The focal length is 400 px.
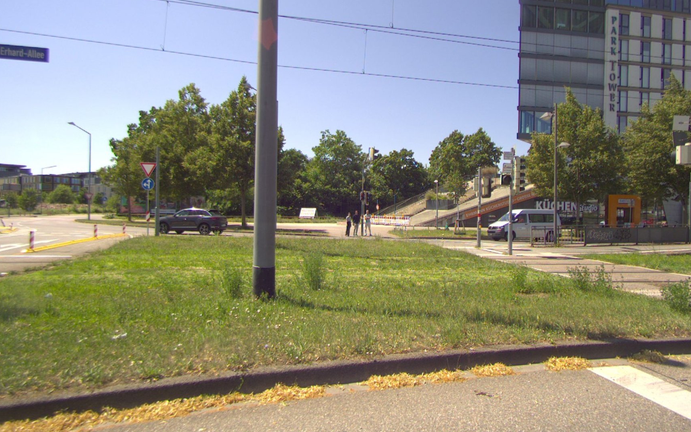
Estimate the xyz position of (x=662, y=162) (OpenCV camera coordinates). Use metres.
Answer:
(28.98, -4.71, 35.69)

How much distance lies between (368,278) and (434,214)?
3979 cm

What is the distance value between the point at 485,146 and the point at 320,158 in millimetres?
31100

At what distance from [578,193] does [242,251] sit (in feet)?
93.8

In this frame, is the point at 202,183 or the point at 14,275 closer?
the point at 14,275

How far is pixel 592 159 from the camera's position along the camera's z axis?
95.8ft

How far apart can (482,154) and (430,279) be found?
232 ft

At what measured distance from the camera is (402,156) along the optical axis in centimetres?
7161

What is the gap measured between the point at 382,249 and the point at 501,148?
68.0 meters

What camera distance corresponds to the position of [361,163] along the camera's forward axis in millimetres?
72146

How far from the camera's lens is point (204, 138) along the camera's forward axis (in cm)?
3919

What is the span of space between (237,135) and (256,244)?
2169 centimetres

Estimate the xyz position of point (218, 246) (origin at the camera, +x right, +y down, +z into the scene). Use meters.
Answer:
(-4.29, 0.99, 13.48)

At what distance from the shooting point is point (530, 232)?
26.2 meters

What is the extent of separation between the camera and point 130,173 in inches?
1682

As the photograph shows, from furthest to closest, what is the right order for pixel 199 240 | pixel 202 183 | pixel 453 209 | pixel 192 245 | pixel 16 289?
pixel 453 209 → pixel 202 183 → pixel 199 240 → pixel 192 245 → pixel 16 289

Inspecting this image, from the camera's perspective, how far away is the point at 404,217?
152 feet

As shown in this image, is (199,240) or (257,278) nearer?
(257,278)

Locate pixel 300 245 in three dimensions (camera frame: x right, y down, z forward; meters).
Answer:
(-0.71, 0.45, 6.23)

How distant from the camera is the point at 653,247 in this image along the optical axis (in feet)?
56.9

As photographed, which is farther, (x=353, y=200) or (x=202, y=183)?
(x=353, y=200)

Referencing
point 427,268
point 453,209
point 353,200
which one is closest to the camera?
point 427,268

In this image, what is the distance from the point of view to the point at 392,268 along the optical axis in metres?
10.0
